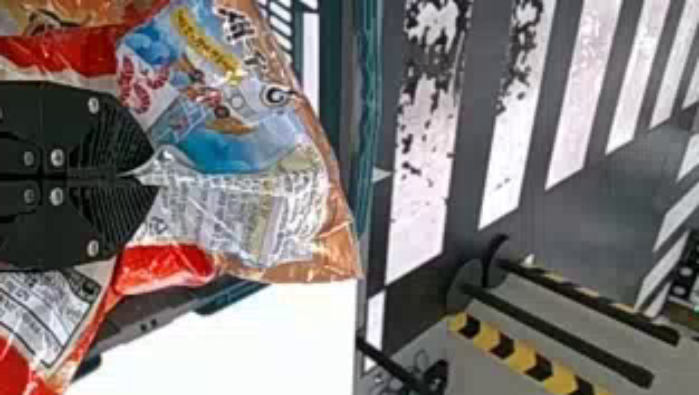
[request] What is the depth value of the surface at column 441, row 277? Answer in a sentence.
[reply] The camera sees the surface at column 441, row 277 at a depth of 2.5 m.
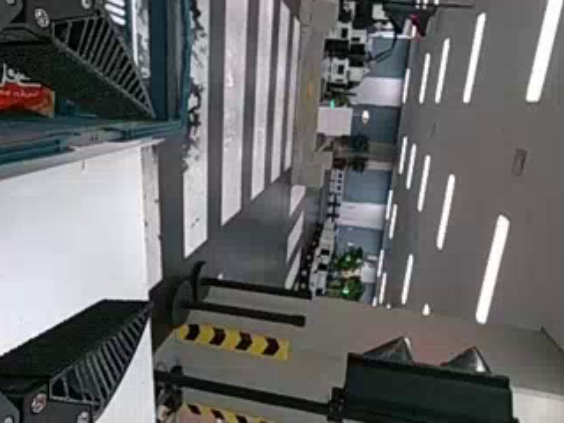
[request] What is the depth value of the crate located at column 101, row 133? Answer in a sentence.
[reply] The camera sees the crate located at column 101, row 133 at a depth of 0.3 m.
